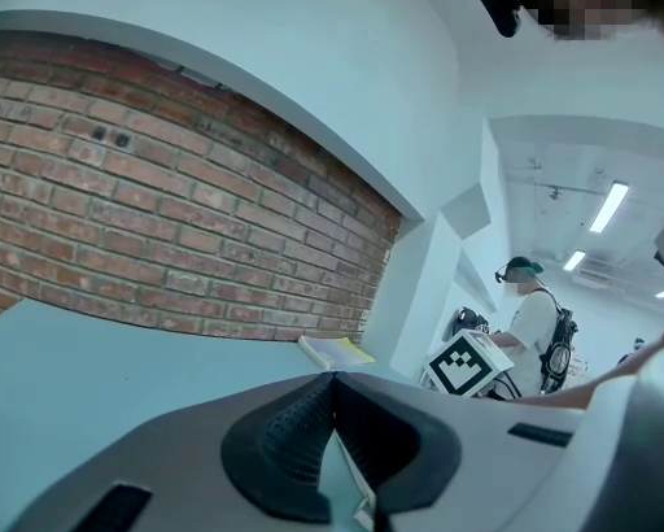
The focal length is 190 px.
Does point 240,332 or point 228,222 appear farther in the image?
point 240,332

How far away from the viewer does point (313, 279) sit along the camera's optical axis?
704 mm

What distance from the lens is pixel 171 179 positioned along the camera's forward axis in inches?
15.21

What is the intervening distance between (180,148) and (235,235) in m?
0.273

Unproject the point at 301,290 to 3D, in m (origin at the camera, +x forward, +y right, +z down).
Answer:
(0.682, -0.108, 0.085)

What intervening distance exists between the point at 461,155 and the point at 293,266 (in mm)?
921

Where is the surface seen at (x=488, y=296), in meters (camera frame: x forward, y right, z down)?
(2.329, 2.212, 0.407)

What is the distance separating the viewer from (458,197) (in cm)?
77.0

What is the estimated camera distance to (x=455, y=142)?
31.67 inches

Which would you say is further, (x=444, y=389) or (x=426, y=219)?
(x=426, y=219)

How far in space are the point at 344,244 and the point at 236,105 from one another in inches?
23.08

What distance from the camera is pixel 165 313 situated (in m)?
0.422

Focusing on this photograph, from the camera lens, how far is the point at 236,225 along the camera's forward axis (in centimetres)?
51.2

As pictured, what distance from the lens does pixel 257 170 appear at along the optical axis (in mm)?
516

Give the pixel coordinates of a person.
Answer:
[534, 322]

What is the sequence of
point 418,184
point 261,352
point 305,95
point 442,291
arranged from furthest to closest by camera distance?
point 442,291 > point 418,184 > point 261,352 > point 305,95

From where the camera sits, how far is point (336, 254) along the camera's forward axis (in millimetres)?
750

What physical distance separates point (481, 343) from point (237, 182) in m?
0.617
